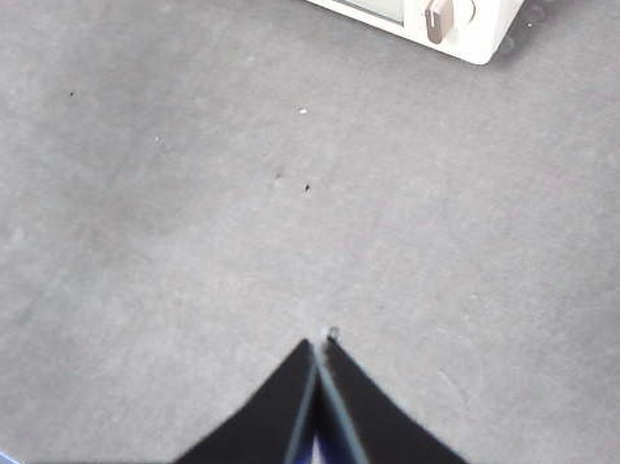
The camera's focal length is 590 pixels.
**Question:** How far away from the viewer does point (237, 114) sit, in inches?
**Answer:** 18.3 inches, roughly.

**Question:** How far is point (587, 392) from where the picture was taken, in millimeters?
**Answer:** Estimated at 364 millimeters.

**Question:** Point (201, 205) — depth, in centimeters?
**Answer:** The depth is 44.5 centimeters.

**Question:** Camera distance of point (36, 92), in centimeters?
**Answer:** About 50.1 centimeters.

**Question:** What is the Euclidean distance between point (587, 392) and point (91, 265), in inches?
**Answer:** I'd say 13.9 inches.

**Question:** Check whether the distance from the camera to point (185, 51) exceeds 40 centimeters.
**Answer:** Yes

